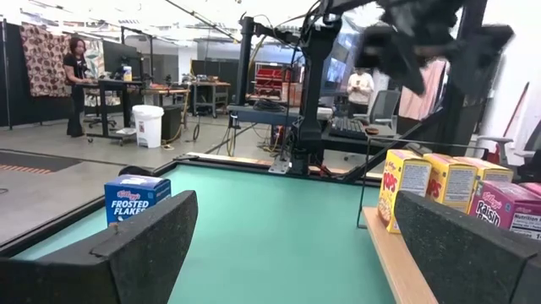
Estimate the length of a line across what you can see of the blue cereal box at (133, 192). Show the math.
True size ≈ 8.1 cm
Opposite edges: (106, 205), (163, 178)
Apparent size = √((163 − 106)² + (205 − 178)²) = 63 px
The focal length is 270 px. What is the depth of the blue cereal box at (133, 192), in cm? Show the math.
Depth = focal length × true size / apparent size = 270 × 8.1 / 63 = 34.7 cm
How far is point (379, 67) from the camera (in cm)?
36.4
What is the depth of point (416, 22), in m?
0.351
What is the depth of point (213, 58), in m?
5.350
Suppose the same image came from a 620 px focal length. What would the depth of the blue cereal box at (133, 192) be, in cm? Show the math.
Depth = focal length × true size / apparent size = 620 × 8.1 / 63 = 79.7 cm
